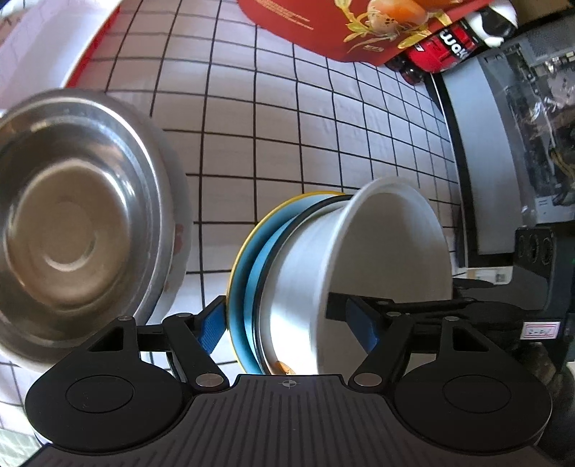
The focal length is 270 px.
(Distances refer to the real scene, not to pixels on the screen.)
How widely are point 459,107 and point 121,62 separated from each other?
48.8cm

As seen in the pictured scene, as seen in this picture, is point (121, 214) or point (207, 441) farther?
point (121, 214)

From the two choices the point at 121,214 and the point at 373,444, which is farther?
the point at 121,214

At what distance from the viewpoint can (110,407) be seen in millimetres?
43

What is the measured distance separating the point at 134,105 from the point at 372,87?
30.3cm

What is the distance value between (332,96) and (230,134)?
14.2 centimetres

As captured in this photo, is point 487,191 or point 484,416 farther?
point 487,191

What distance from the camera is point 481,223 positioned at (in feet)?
1.11

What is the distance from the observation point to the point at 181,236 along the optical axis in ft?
0.51

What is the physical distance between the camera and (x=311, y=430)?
45 mm

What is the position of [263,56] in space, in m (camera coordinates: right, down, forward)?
(-0.027, -0.200, 0.247)

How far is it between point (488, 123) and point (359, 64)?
226 millimetres

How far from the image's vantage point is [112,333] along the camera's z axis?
0.08 metres

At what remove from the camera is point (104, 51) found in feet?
0.55

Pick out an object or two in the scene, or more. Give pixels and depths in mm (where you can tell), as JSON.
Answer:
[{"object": "computer case", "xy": [503, 143], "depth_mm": 292}, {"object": "red box", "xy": [341, 25], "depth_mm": 229}, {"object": "blue plate", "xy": [258, 273]}, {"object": "white bowl", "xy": [381, 251], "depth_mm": 186}, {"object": "steel bowl", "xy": [72, 222], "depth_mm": 155}, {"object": "yellow plate", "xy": [239, 266]}]

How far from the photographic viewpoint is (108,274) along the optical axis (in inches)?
6.53

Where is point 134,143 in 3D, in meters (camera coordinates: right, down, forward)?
(-0.092, -0.057, 0.135)

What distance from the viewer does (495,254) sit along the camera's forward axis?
1.028 feet
